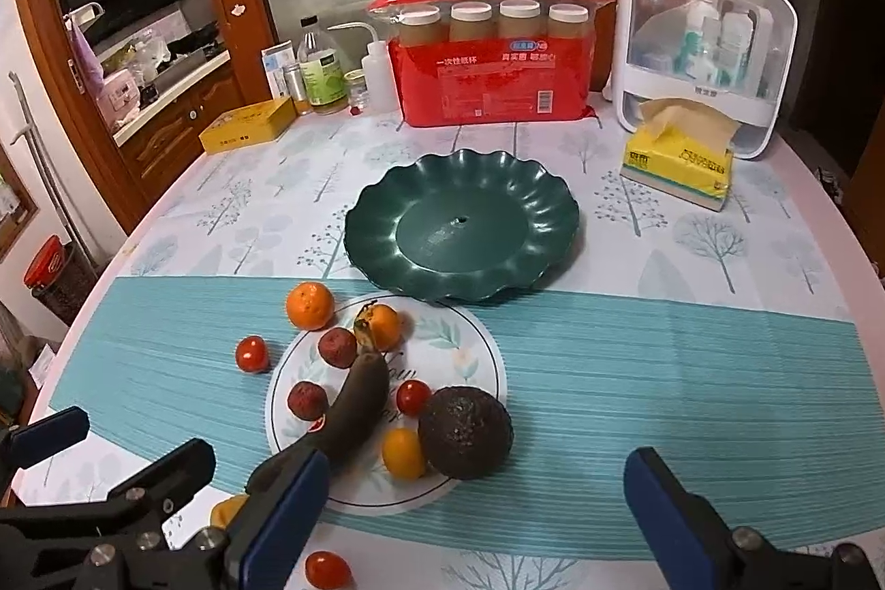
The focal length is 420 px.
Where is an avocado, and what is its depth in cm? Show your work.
Position in the image: (465, 432)
Edges: (418, 432), (512, 432)
Span in the image = 512 - 418 = 94 px
Physical span: about 5.9 cm
Depth = focal length * physical span / span in the image = 420 * 5.9 / 94 = 26.4 cm
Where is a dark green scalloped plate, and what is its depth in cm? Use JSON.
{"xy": [465, 225], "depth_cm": 41.8}
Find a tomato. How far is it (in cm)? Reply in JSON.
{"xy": [325, 570], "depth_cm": 22.3}
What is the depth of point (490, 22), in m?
0.433
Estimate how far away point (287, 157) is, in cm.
56.8
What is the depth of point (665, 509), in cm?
8.8
